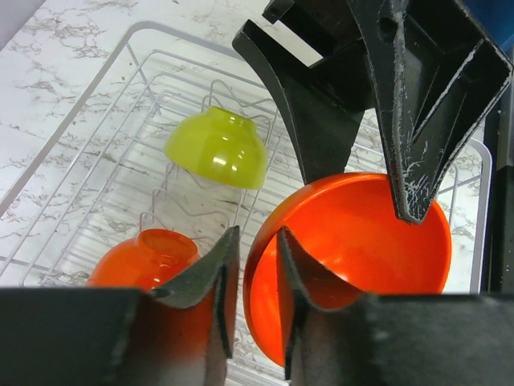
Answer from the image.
how wide would u say the glossy lime-green bowl at 217,144 is
[A] 10 centimetres [B] 5 centimetres [C] 20 centimetres [D] 42 centimetres
=> [A]
What's nearer the camera in this picture, the orange bowl at 340,216 or the glossy lime-green bowl at 217,144?
[A] the glossy lime-green bowl [B] the orange bowl
=> [B]
